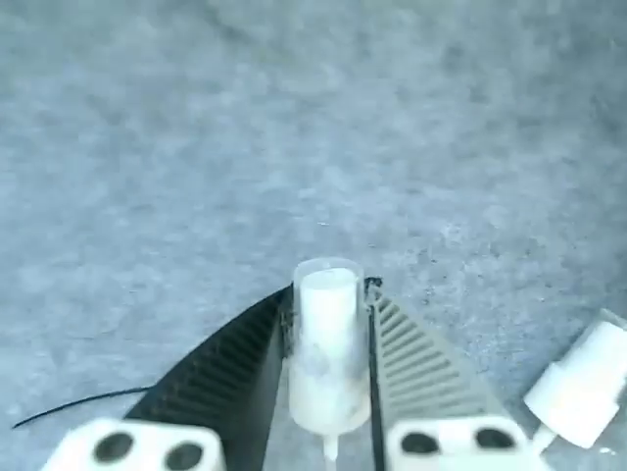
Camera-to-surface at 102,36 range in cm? 12.3 cm
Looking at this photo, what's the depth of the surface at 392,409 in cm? 8.5 cm
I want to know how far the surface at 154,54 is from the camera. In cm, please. 12.3 cm
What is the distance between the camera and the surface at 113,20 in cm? 12.1 cm
